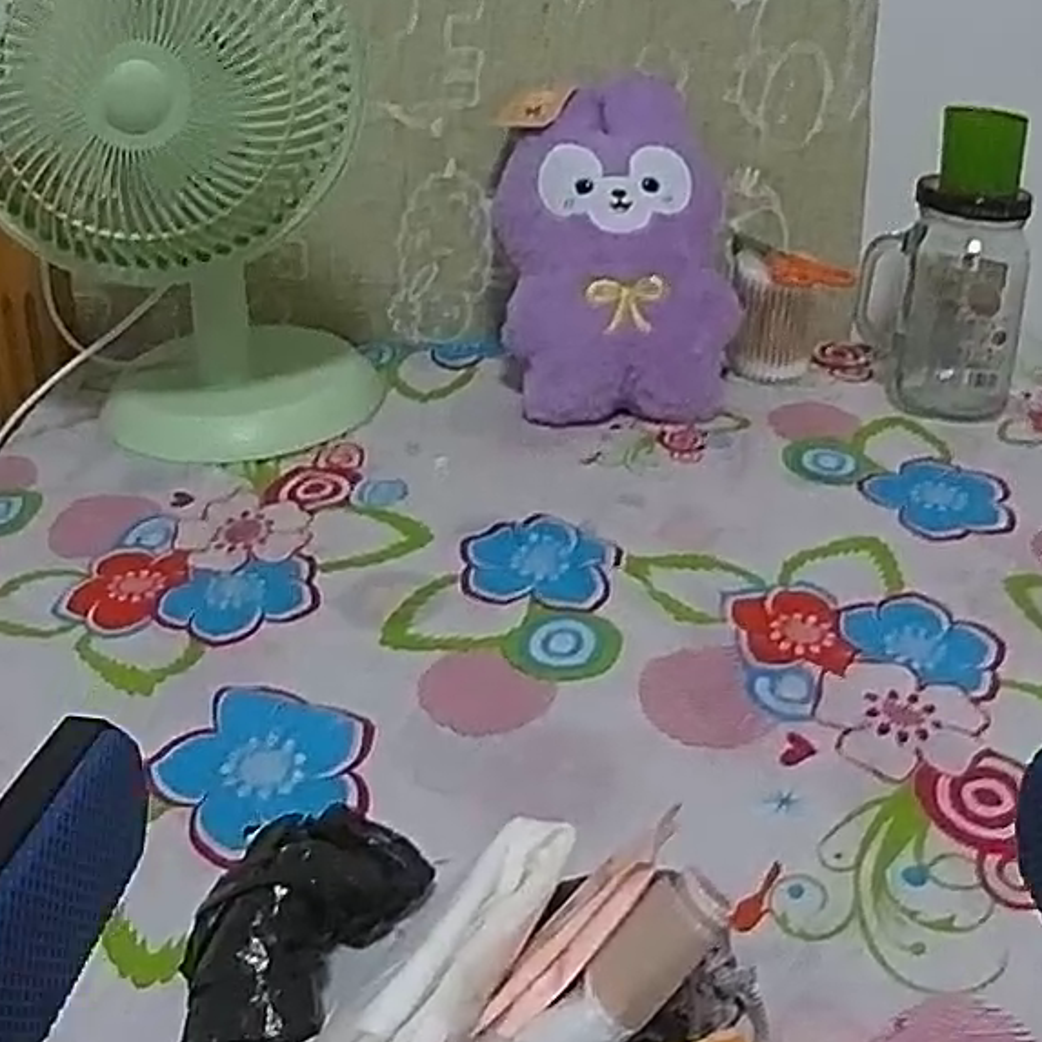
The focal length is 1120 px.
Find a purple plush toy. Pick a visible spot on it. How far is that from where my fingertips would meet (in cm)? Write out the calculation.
Where the fingertips would meet: at (575, 708), depth ≈ 13.1 cm
Purple plush toy: at (611, 208), depth ≈ 64.7 cm
Forward = object depth − fingertip depth = 64.7 − 13.1 = 51.6 cm
Right of the fingertips ≈ 2.0 cm
Down from the fingertips ≈ -15.6 cm
Total distance = √(forward² + right² + down²) = √(51.6² + 2.0² + (-15.6)²) = 53.9 cm
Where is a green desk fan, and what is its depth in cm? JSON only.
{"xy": [146, 44], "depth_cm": 46.5}
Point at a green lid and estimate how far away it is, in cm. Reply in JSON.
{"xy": [984, 142], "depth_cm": 61.0}
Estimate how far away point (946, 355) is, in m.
0.654
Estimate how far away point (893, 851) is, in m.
0.346
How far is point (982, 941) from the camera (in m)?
0.306
